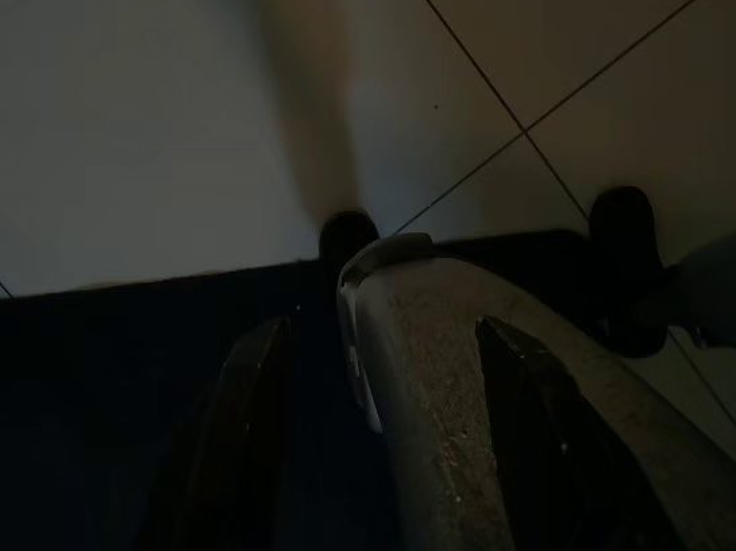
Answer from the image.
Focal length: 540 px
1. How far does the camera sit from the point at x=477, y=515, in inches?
4.1 inches
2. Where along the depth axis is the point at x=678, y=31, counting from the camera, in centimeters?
56.8 centimeters
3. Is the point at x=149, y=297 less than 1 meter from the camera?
yes
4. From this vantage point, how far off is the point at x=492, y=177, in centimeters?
58.7 centimeters
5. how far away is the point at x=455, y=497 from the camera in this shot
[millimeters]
108 millimeters
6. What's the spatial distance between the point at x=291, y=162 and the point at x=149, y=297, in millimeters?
208 millimeters
